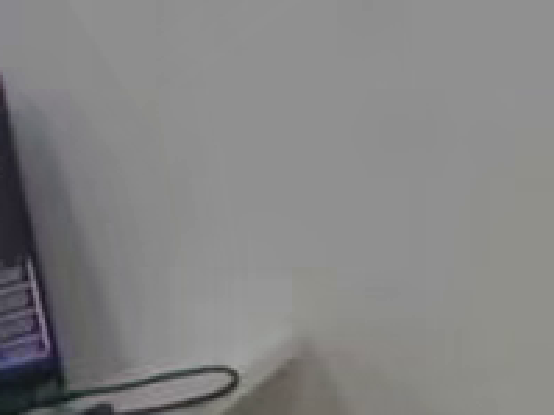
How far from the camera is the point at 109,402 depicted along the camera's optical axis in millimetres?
637

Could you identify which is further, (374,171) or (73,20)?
(73,20)

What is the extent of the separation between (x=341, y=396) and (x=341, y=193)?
0.518ft

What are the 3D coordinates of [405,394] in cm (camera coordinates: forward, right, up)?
(70.3, 9.8, -14.3)

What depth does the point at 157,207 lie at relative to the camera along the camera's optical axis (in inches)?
30.01

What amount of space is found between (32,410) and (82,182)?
19.4 centimetres

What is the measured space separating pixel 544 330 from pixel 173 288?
29.2 cm

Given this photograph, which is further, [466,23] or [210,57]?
[210,57]

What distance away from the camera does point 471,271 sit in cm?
67.9

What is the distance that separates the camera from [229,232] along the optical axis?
743 millimetres

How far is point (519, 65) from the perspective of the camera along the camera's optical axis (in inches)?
25.89

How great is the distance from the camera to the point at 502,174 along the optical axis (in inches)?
26.26

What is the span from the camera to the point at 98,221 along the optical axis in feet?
2.562

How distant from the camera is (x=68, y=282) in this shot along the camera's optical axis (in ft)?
2.606

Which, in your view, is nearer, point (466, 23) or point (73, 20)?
point (466, 23)

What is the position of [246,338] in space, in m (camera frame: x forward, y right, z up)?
(0.745, -0.021, -0.103)

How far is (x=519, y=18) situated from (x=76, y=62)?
0.345m

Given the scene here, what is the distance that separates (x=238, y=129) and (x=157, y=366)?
0.197 m

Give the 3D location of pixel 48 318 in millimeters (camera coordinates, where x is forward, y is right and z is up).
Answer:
(757, -166, -86)

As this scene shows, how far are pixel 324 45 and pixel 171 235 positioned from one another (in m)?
0.191

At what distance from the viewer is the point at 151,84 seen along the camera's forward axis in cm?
75.7
